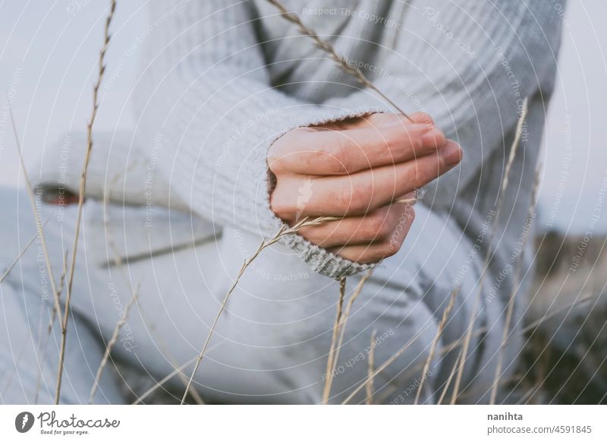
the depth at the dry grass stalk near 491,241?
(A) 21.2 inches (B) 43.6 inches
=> (A) 21.2 inches
